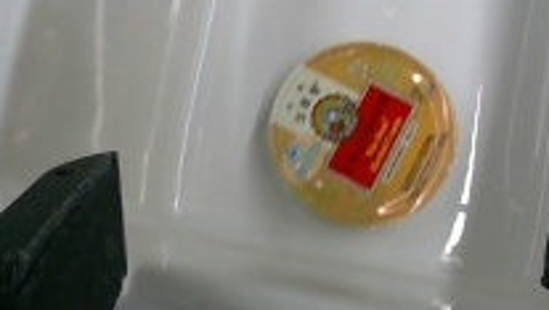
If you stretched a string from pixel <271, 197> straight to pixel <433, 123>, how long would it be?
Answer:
approx. 7.4 cm
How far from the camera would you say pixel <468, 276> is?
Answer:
approx. 24.1 cm
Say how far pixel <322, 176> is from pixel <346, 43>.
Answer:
approx. 5.5 cm
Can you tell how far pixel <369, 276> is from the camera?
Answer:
approx. 23.9 cm
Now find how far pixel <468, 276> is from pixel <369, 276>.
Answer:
approx. 4.2 cm
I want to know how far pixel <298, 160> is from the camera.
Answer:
approx. 23.1 cm
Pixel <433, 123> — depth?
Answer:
approx. 23.2 cm
